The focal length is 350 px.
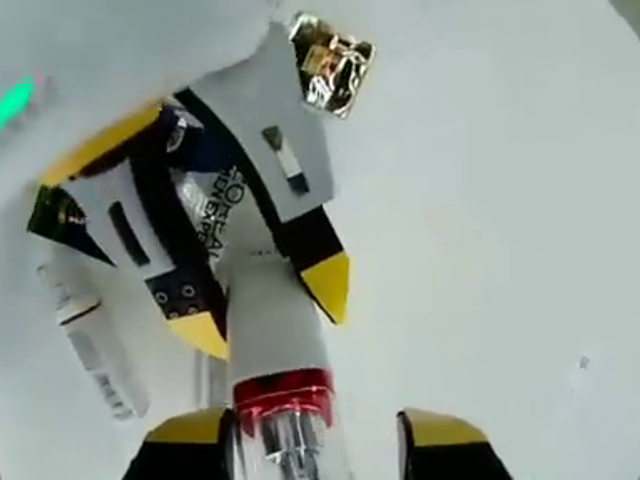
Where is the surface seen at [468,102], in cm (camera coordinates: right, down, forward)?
(11.7, -10.9, 24.6)

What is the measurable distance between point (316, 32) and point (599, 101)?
0.314 m

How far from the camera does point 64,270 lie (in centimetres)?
20.2

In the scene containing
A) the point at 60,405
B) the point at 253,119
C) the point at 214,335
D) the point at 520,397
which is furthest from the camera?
the point at 520,397

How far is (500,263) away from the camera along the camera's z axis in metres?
0.262

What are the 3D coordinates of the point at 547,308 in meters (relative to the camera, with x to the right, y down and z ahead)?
(0.214, 0.062, 0.277)

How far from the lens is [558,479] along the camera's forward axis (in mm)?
319

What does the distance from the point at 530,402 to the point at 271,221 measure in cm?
32.8

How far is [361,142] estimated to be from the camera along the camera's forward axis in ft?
0.766

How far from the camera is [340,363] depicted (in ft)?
0.799

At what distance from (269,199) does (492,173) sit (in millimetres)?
205

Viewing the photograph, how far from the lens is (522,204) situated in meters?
0.261

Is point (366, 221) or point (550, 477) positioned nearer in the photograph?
point (366, 221)

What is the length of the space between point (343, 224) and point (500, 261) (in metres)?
0.137

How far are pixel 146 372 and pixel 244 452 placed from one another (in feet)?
0.501

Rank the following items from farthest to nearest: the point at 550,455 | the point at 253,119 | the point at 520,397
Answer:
the point at 550,455, the point at 520,397, the point at 253,119

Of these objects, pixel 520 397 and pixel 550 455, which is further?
pixel 550 455

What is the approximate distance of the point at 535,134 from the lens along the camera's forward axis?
0.852ft

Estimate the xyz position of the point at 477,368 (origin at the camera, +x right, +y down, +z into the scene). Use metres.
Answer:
(0.135, 0.109, 0.267)

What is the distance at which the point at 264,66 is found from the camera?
0.313ft

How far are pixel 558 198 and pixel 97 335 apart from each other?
390 millimetres

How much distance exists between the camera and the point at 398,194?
241 mm

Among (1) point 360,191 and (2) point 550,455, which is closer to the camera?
(1) point 360,191
